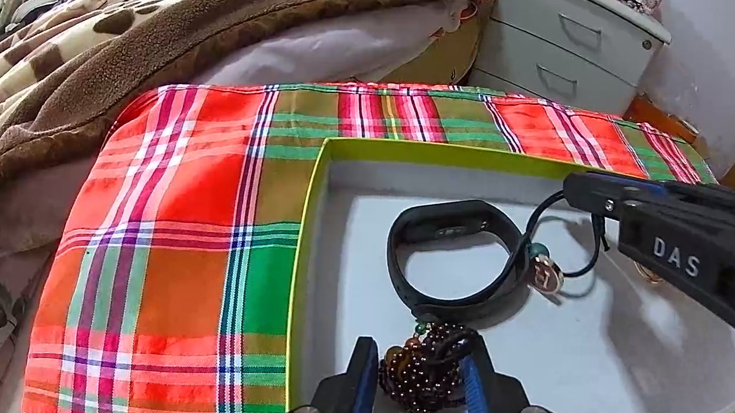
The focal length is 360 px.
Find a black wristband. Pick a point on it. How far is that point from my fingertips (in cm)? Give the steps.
Where the fingertips would meet: at (417, 348), depth ≈ 13.1 cm
Black wristband: at (453, 220), depth ≈ 16.3 cm
Forward = object depth - fingertip depth = 16.3 - 13.1 = 3.2 cm
Right of the fingertips ≈ 1.6 cm
Down from the fingertips ≈ -5.0 cm
Distance = sqrt(forward^2 + right^2 + down^2) = sqrt(3.2^2 + 1.6^2 + (-5.0)^2) = 6.1 cm
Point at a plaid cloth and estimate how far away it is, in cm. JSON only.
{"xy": [158, 339], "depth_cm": 11.7}
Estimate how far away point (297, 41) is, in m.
0.34
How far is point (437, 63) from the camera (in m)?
0.66
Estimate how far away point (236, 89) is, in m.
0.21
